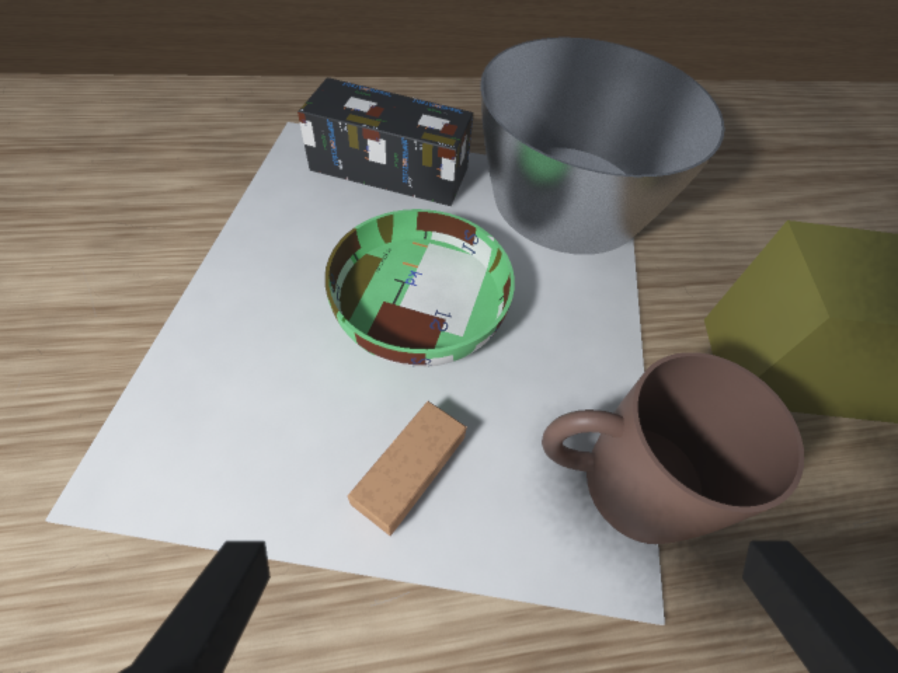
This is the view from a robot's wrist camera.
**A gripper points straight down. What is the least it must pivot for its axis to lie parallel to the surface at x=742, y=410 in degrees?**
1

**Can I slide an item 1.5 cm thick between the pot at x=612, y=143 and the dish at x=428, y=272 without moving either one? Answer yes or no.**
Yes.

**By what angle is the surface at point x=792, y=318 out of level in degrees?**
90

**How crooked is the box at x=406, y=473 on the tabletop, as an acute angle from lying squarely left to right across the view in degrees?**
54

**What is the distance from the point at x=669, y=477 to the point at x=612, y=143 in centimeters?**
31.5

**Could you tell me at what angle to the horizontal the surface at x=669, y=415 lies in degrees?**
86

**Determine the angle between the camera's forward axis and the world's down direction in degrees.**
34

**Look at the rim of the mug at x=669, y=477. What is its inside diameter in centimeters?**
6.7

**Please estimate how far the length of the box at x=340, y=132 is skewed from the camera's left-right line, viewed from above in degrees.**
16

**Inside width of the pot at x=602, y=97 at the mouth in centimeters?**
15.9

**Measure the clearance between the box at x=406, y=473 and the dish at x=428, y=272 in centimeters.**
2.3

